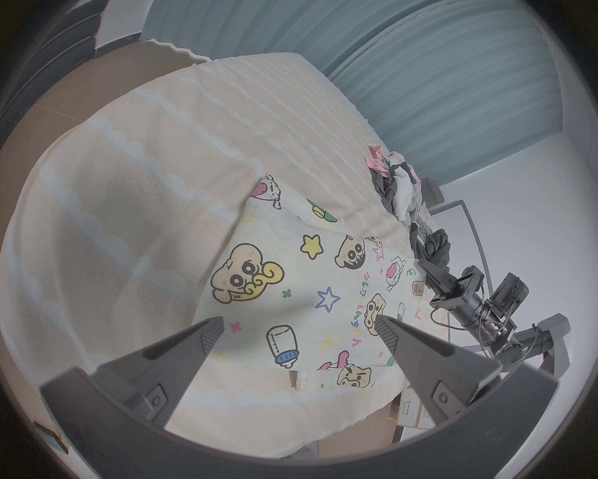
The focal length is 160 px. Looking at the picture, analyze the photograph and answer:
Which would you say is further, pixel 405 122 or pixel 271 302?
pixel 405 122

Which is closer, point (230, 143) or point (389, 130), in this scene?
point (230, 143)

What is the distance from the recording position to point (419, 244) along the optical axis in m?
0.597

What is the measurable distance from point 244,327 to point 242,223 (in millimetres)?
79

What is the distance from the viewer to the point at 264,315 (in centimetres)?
10.8

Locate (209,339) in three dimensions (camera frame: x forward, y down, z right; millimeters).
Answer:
(73, 55, -49)

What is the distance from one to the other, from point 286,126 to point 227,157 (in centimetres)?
16.2

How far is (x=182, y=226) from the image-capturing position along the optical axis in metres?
0.117

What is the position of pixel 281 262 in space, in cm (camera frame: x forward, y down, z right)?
(12.1, 1.7, -1.4)

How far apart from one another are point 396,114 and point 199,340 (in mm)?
1685

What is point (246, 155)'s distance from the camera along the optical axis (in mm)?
188

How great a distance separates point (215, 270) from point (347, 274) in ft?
0.390

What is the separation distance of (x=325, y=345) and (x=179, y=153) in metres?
0.235

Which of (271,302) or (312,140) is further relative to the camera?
(312,140)

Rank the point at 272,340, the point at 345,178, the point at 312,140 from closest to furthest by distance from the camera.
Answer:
the point at 272,340 < the point at 312,140 < the point at 345,178

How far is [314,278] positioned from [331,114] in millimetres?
578

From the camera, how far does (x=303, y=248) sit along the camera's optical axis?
13.3cm

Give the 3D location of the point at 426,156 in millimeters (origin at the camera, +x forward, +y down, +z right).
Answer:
(1275, -857, 1310)

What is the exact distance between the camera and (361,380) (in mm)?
162

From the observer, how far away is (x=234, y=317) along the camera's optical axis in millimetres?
99

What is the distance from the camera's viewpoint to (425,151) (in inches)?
48.33

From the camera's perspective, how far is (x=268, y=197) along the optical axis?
0.143m

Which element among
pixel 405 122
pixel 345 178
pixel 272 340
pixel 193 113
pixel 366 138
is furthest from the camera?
pixel 405 122
